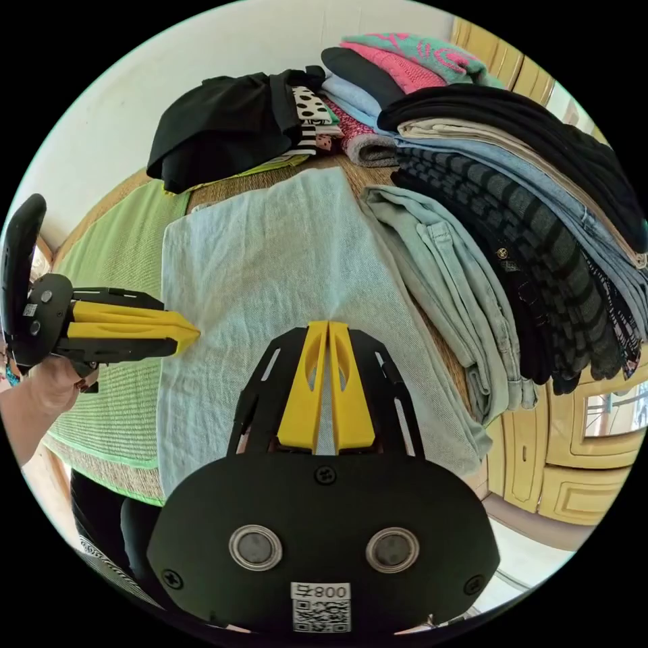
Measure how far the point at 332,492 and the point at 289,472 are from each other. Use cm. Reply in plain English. Roughly 1.3cm in a straight line.
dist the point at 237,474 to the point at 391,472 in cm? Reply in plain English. Just about 4.5cm.
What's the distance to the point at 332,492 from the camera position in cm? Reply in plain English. The camera is 4.0cm from the point at 332,492.
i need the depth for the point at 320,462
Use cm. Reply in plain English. I'd say 4.7cm.
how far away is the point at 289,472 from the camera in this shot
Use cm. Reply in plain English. About 4.4cm.
